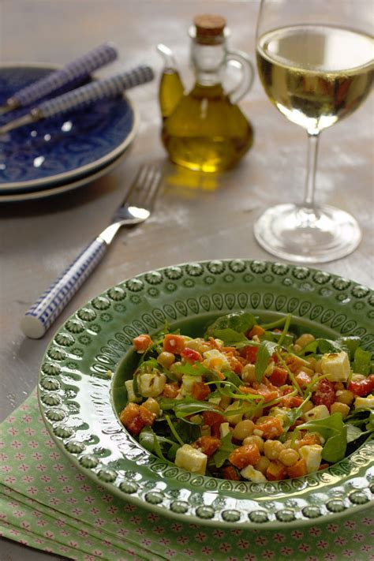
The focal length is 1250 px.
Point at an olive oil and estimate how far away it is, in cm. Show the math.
Position in the image: (207, 130)
Opposite edges: (162, 129), (252, 132)
Size in pixels = √((252 - 162)² + (132 - 129)²) = 90 px
Real size ≈ 7.1 cm
Distance = focal length · real size / size in pixels = 1250 · 7.1 / 90 = 98.6 cm
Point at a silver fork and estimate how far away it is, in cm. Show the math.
Position in the image: (93, 252)
Opposite edges: (25, 334), (159, 172)
Size in pixels = √((159 - 25)² + (334 - 172)²) = 210 px
Real size ≈ 14.8 cm
Distance = focal length · real size / size in pixels = 1250 · 14.8 / 210 = 88.1 cm
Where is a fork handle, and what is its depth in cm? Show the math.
Position in the image: (61, 290)
Opposite edges: (25, 334), (103, 241)
Size in pixels = √((103 - 25)² + (334 - 241)²) = 121 px
Real size ≈ 8.2 cm
Distance = focal length · real size / size in pixels = 1250 · 8.2 / 121 = 84.7 cm
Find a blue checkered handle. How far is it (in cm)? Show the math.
Position in the image: (94, 92)
Opposite edges: (32, 113), (152, 70)
Size in pixels = √((152 - 32)² + (113 - 70)²) = 127 px
Real size ≈ 10.5 cm
Distance = focal length · real size / size in pixels = 1250 · 10.5 / 127 = 103.3 cm
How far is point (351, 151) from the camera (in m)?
1.044
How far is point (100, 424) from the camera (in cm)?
71.0
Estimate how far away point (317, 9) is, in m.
0.900
